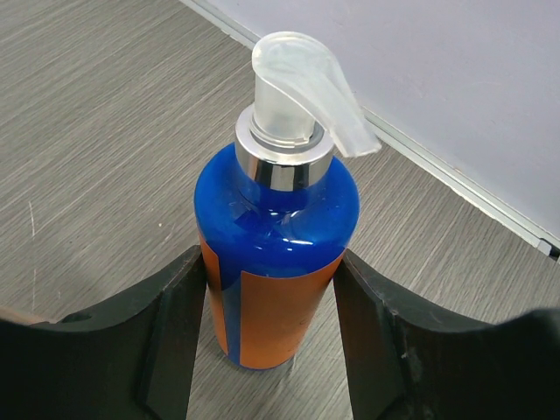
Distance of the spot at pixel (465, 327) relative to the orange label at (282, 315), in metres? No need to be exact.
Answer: Approx. 0.08 m.
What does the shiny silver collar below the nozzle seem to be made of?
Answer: Metal, or metallic-coated plastic
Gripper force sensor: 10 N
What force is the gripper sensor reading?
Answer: 10 N
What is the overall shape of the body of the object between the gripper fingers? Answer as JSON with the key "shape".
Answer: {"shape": "cylindrical"}
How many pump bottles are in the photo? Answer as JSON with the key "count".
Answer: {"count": 1}
